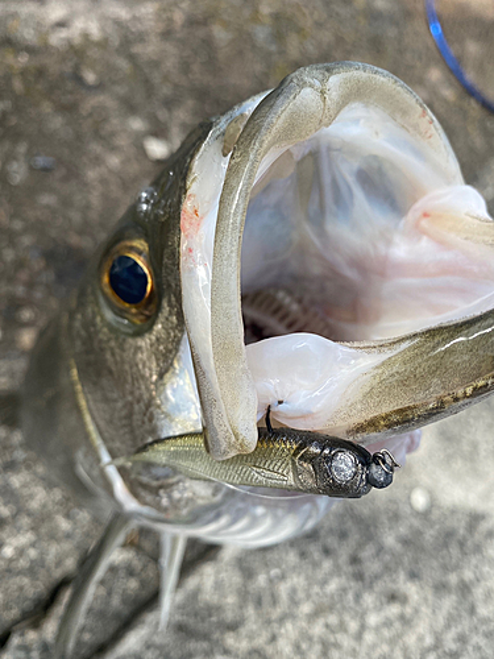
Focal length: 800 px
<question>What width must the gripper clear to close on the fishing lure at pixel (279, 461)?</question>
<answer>1.6 centimetres</answer>
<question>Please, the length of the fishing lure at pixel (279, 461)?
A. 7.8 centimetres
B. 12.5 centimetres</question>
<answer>A. 7.8 centimetres</answer>
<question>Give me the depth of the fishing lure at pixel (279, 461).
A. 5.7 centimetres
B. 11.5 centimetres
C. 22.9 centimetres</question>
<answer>C. 22.9 centimetres</answer>
